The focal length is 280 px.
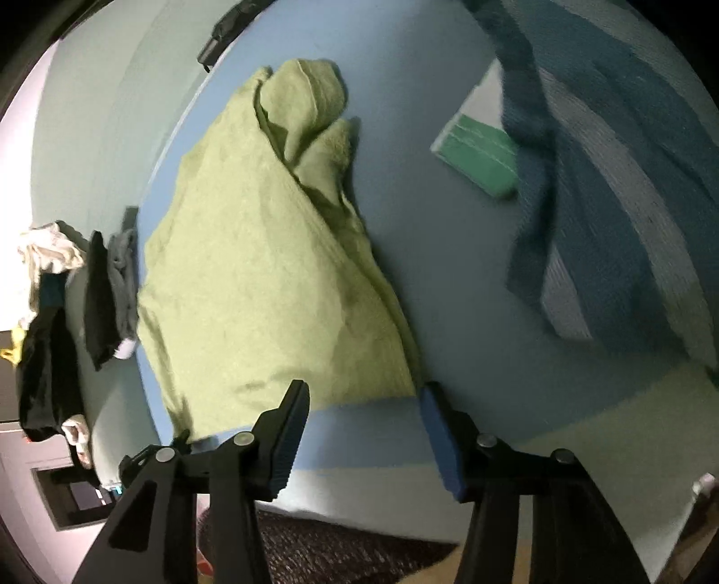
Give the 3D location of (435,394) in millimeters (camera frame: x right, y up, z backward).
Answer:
(30, -34, -103)

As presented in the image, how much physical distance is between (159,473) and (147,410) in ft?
2.036

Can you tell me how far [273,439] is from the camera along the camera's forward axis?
7.7 centimetres

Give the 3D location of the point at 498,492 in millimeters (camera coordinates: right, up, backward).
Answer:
(35, -47, -52)

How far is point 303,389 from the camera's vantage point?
0.108 metres

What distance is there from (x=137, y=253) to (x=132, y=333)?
17.1 centimetres

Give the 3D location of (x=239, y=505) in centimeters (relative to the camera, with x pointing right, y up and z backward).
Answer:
(-2.8, -4.6, -4.8)

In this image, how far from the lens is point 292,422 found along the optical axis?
90mm

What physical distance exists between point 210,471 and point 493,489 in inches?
2.98

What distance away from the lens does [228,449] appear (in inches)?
2.68

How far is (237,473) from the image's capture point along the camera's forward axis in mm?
59

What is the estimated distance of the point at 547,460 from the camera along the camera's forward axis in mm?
60

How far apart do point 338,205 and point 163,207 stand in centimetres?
37.6

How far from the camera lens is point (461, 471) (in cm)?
6.4

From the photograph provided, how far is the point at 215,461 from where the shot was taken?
62 mm

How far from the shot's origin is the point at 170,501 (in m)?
0.046

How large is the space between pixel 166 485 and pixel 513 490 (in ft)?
0.307
